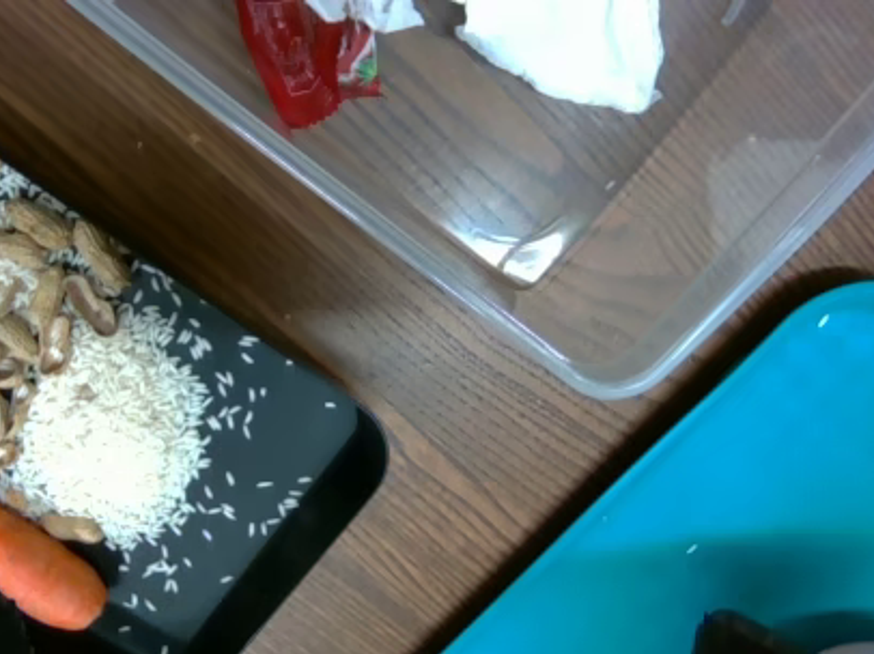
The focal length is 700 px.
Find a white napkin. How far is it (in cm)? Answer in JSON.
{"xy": [582, 46], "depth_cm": 24.9}
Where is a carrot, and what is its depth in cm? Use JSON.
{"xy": [22, 560], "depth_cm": 29.3}
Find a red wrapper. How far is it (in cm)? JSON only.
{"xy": [313, 54], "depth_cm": 22.3}
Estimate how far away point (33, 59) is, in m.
0.254
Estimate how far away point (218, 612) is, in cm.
32.8
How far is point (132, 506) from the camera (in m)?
0.308
